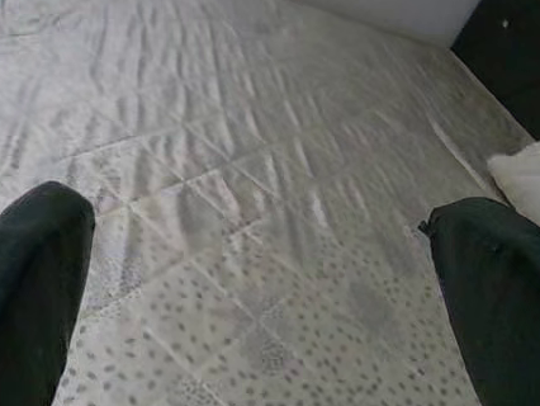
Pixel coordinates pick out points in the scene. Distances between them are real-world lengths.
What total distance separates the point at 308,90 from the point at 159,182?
0.48 meters

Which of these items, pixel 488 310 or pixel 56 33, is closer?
pixel 488 310

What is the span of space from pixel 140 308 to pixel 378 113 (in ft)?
2.46

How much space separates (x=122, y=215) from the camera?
1.880ft

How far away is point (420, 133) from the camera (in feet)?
3.61

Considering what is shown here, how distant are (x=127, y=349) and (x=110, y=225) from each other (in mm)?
154

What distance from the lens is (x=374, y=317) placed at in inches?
24.38

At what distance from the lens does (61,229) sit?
0.08m

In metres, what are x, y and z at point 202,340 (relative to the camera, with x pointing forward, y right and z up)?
(0.494, -0.066, -0.132)

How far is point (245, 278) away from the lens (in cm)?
57.9

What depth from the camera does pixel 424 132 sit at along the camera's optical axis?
1.11 metres

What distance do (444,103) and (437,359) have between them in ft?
2.78

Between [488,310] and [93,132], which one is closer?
[488,310]

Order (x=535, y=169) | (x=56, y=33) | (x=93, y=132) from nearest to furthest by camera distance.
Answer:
(x=93, y=132), (x=56, y=33), (x=535, y=169)

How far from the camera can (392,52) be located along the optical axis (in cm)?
144.4

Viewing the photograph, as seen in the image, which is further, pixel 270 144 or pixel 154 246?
pixel 270 144

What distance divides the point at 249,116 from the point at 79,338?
0.51 m

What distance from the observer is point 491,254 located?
0.08m

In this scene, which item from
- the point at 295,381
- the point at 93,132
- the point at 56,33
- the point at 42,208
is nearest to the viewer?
the point at 42,208

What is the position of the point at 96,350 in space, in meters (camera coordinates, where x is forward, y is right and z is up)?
(0.442, -0.152, -0.130)

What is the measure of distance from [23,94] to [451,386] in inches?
25.06

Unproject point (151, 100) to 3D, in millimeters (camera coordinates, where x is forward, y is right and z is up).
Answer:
(774, -182, 157)

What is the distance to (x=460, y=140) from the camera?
1.17 meters
